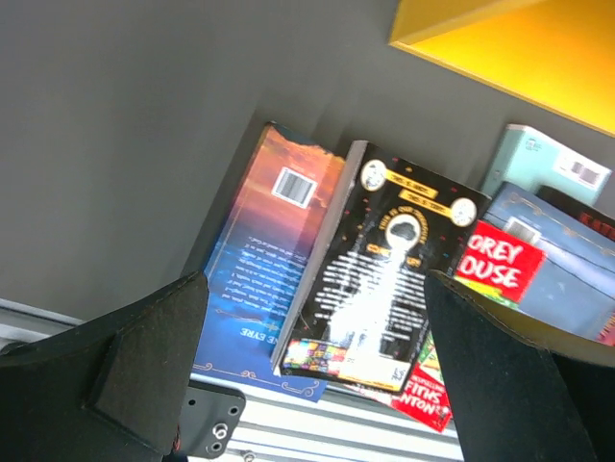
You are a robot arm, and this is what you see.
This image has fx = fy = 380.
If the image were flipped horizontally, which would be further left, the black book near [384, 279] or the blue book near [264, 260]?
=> the black book
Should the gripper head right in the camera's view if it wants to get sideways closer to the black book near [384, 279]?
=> yes
